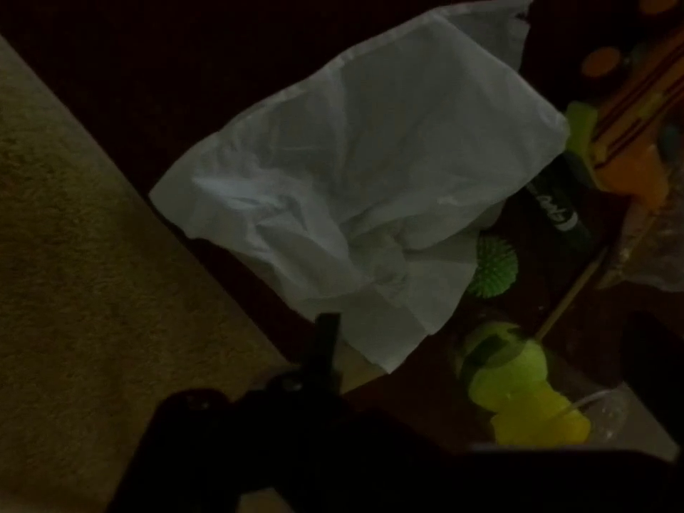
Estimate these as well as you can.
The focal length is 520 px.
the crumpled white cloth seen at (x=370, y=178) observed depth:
264 mm
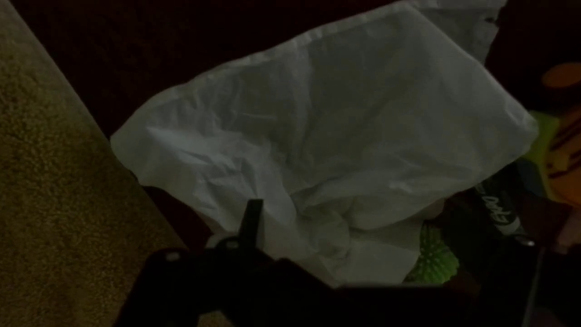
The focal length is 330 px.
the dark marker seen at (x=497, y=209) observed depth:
226 mm
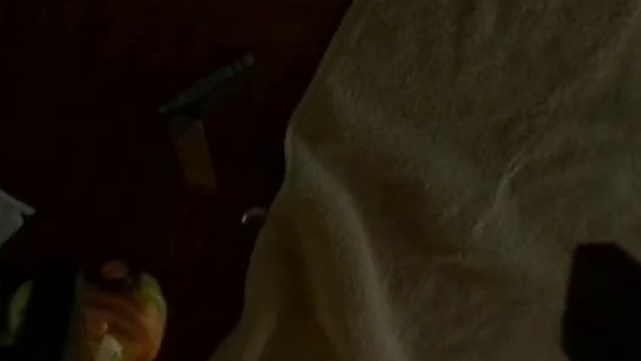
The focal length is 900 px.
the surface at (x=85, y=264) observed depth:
681 mm
